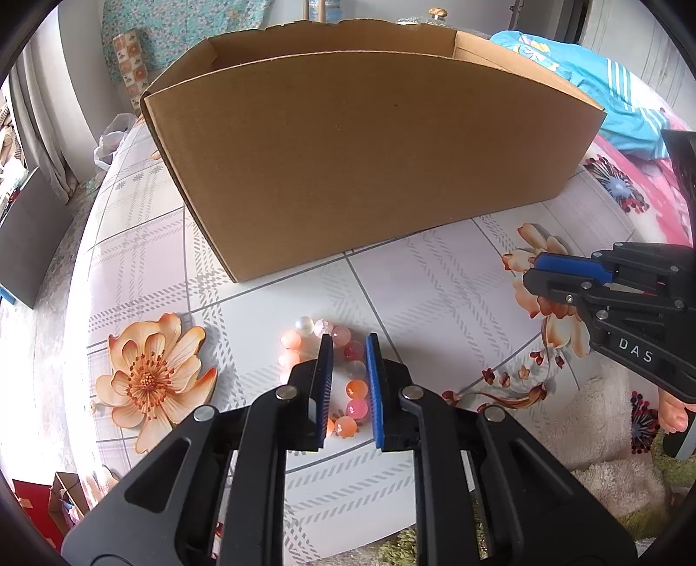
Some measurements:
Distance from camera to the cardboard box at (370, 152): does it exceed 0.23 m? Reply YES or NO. NO
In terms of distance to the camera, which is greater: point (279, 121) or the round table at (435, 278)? round table at (435, 278)
